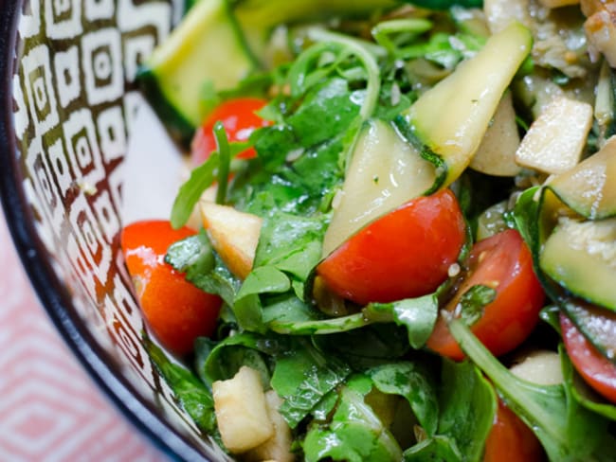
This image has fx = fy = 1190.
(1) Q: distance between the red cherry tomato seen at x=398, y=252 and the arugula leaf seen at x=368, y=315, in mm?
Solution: 15 mm
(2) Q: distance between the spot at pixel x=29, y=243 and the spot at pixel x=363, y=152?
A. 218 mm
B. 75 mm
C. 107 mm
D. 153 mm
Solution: B. 75 mm
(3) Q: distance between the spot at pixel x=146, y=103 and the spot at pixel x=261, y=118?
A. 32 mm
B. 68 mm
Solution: A. 32 mm
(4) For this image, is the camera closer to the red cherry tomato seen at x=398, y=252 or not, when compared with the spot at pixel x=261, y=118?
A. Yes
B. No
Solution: A. Yes
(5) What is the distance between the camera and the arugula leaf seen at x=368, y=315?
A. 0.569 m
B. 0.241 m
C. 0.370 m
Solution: B. 0.241 m
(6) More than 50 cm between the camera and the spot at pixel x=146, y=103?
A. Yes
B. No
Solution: B. No
